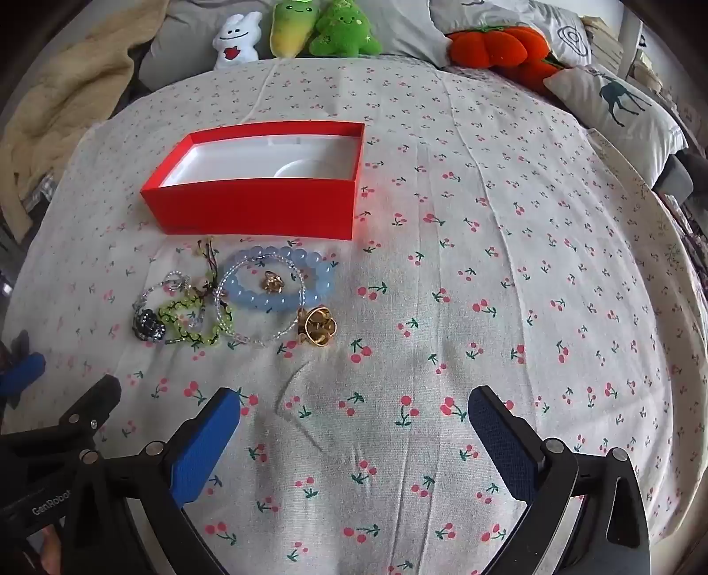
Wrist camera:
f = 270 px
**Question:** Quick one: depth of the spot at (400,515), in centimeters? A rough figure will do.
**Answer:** 11 cm.

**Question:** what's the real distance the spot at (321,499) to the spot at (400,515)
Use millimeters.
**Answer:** 43 mm.

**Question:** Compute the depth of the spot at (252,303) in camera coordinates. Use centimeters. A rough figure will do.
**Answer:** 18 cm.

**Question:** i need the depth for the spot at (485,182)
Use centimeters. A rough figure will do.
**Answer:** 24 cm.

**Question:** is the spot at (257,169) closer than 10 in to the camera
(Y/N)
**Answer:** Y.

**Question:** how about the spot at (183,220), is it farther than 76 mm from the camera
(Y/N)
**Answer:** Y.

